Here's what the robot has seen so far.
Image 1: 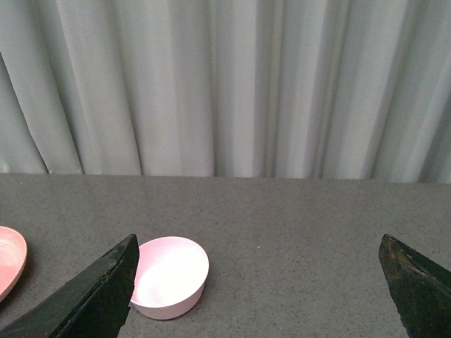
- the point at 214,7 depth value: 541 millimetres
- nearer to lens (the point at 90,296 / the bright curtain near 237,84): the point at 90,296
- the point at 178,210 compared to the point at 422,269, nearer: the point at 422,269
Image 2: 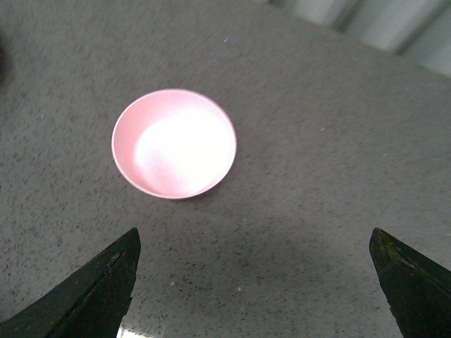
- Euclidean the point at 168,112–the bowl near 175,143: 36 millimetres
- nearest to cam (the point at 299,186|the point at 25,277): the point at 25,277
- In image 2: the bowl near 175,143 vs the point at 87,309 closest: the point at 87,309
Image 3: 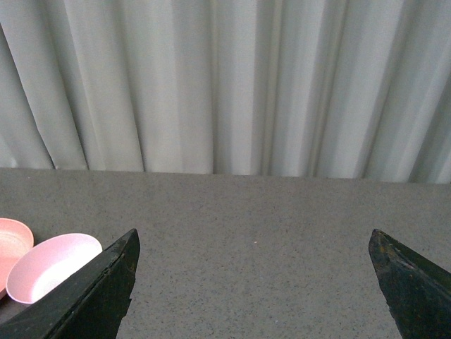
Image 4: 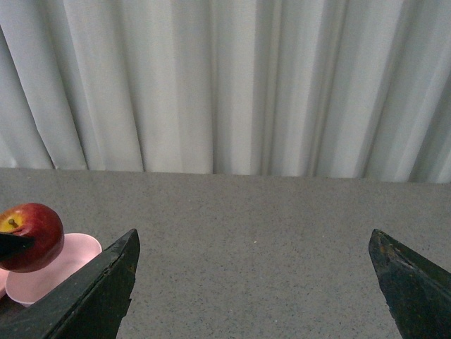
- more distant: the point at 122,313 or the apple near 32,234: the apple near 32,234
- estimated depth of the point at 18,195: 611 millimetres
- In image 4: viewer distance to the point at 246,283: 420 millimetres
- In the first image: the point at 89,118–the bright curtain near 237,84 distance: 316 millimetres
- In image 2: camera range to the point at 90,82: 336 millimetres
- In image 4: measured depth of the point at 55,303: 65 millimetres
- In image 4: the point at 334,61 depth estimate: 599 millimetres
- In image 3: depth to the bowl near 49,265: 430 millimetres
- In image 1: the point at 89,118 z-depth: 620 millimetres
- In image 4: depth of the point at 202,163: 689 millimetres
